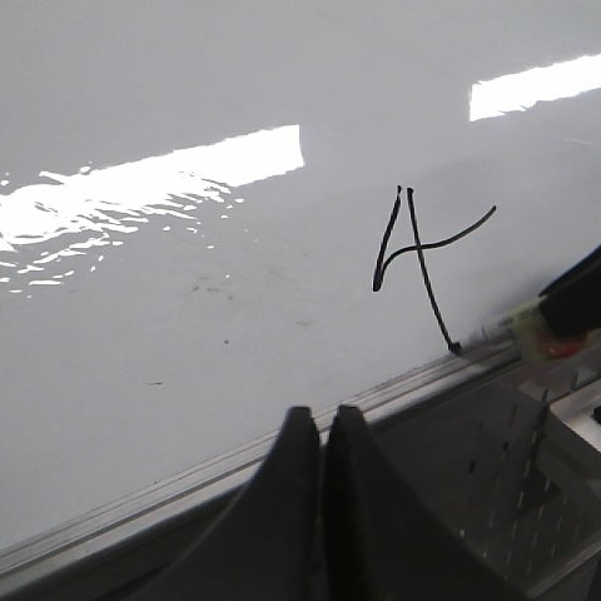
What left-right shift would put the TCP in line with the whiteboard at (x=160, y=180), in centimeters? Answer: left by 8.7 cm
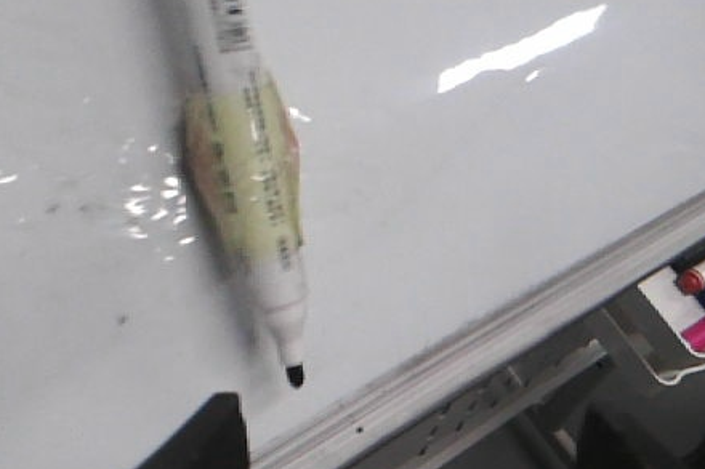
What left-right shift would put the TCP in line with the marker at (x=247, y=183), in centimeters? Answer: left by 4.1 cm
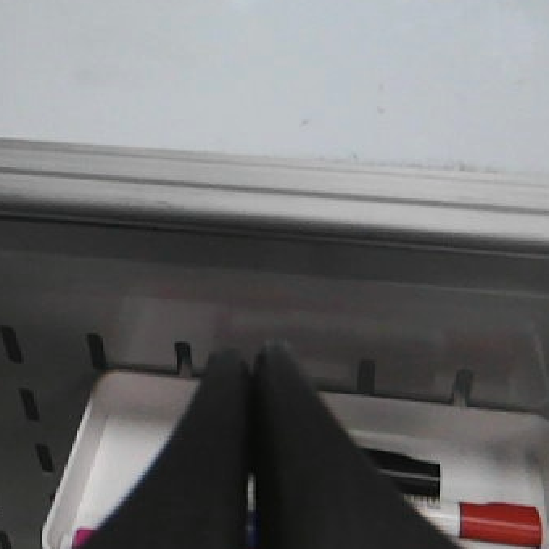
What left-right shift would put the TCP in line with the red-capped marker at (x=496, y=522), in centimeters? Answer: right by 9.8 cm
